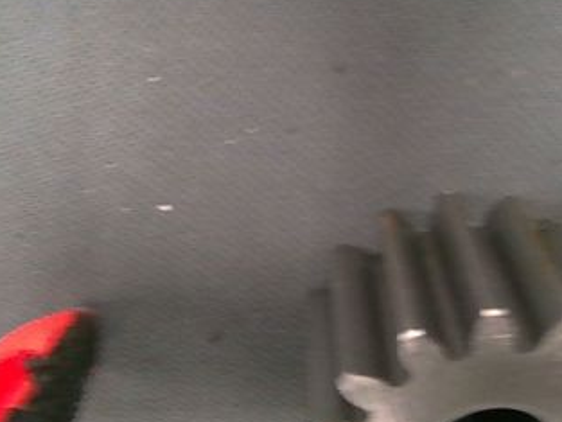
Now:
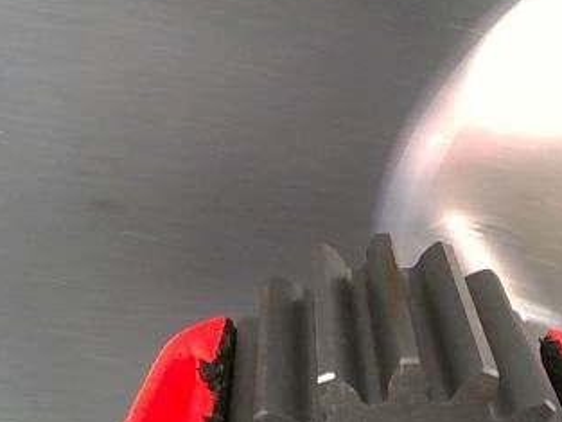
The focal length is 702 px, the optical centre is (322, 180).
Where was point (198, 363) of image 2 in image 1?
on the gripper
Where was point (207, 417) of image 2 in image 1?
on the gripper
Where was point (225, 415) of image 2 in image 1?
on the gripper
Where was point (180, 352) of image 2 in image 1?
on the gripper
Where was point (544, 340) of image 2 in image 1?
on the gripper
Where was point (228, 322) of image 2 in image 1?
on the gripper
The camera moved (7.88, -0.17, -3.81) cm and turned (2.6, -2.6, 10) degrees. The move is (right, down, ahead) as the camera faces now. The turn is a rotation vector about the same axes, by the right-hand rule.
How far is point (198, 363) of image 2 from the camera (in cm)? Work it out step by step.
Same point in image 1: it moves with the camera, so can't triangulate
Estimated depth ≈ 8.2 cm
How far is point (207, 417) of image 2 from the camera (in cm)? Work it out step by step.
Same point in image 1: it moves with the camera, so can't triangulate
Estimated depth ≈ 7.6 cm
